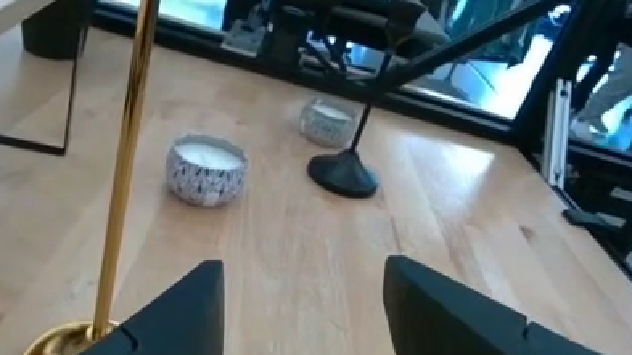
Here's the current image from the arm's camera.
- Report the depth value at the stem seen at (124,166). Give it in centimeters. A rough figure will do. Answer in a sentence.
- The camera sees the stem seen at (124,166) at a depth of 18cm.
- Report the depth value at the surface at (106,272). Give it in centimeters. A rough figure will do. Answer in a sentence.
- The camera sees the surface at (106,272) at a depth of 20cm.
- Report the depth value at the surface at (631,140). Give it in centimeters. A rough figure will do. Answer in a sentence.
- The camera sees the surface at (631,140) at a depth of 82cm.
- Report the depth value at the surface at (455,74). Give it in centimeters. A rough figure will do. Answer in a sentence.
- The camera sees the surface at (455,74) at a depth of 79cm.
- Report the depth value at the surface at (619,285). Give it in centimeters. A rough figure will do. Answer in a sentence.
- The camera sees the surface at (619,285) at a depth of 50cm.
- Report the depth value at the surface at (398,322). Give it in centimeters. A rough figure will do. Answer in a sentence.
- The camera sees the surface at (398,322) at a depth of 10cm.
